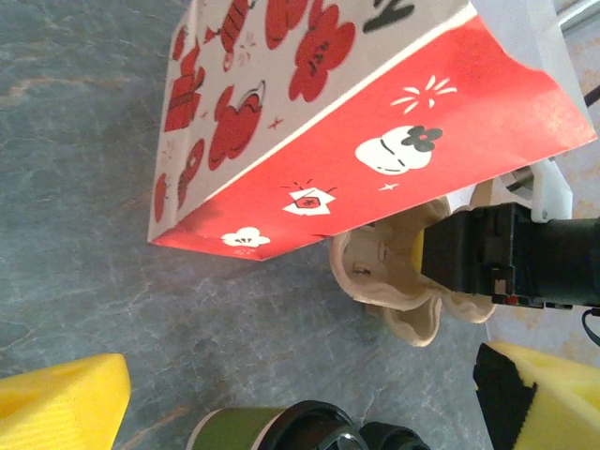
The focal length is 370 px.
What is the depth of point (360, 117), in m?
0.149
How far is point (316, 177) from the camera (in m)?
0.197
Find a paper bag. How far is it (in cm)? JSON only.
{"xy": [320, 117], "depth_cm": 14.9}
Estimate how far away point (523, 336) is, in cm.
65.9
